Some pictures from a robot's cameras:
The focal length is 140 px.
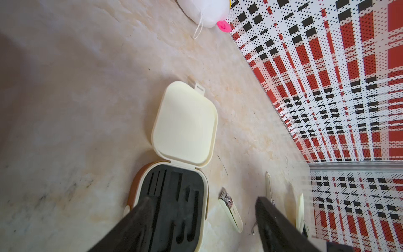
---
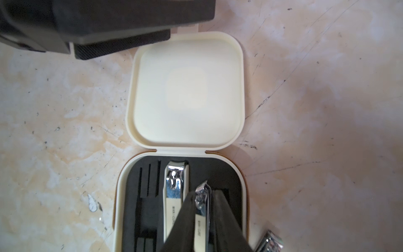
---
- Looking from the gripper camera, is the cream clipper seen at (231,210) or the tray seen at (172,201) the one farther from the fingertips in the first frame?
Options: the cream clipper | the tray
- the cream clipper
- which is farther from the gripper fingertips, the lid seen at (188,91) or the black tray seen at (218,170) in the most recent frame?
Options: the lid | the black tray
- the lid
